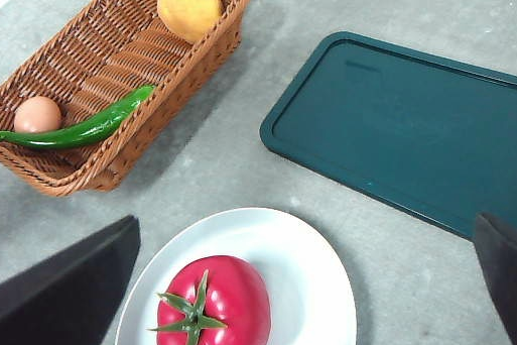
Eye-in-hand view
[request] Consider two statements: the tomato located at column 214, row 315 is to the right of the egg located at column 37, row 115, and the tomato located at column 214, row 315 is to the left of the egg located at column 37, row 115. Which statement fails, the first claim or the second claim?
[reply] the second claim
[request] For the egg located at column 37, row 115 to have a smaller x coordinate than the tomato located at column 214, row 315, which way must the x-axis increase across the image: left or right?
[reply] right
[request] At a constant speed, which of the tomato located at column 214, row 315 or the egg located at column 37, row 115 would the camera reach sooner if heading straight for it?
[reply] the tomato
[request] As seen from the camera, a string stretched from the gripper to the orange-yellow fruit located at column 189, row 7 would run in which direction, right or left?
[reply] left
